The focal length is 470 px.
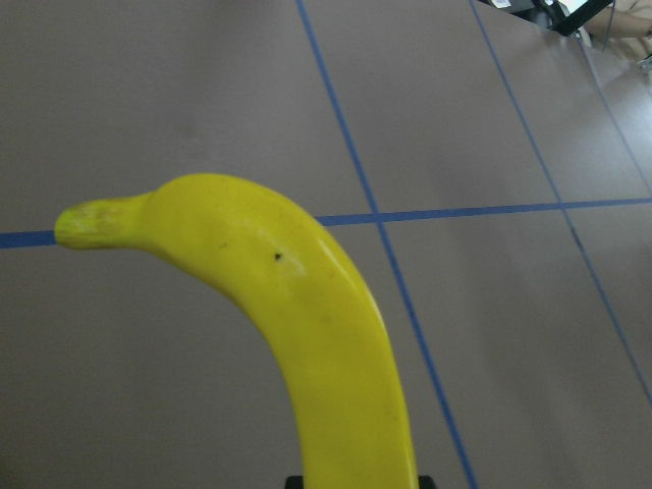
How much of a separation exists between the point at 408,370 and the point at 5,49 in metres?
0.387

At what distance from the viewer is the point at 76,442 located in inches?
10.43

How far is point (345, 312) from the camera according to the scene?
0.103 m

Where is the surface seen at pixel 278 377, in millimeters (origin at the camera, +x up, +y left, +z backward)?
(-94, 34, -339)

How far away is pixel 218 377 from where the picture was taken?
31.7cm

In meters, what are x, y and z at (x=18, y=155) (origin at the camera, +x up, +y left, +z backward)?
(0.059, 0.201, -0.308)

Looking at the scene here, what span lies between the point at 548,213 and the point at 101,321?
525mm

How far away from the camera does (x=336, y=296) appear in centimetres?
10.3

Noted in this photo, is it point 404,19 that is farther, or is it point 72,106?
point 404,19

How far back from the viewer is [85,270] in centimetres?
30.2

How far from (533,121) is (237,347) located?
547 mm

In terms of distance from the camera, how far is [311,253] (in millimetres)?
106

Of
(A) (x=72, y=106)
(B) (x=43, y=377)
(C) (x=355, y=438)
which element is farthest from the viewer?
(A) (x=72, y=106)

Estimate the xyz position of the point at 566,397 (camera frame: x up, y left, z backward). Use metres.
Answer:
(-0.154, -0.245, -0.479)

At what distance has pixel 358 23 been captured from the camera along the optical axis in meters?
0.548

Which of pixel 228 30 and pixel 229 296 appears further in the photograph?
pixel 228 30

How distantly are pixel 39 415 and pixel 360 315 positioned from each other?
242 millimetres

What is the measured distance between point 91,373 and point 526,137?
0.591 m

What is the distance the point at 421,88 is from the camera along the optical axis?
562mm

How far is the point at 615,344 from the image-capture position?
560 millimetres

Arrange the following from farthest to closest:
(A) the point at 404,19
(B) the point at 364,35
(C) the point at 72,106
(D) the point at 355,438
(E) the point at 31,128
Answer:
(A) the point at 404,19 → (B) the point at 364,35 → (C) the point at 72,106 → (E) the point at 31,128 → (D) the point at 355,438

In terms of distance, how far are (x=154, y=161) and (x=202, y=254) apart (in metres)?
0.272
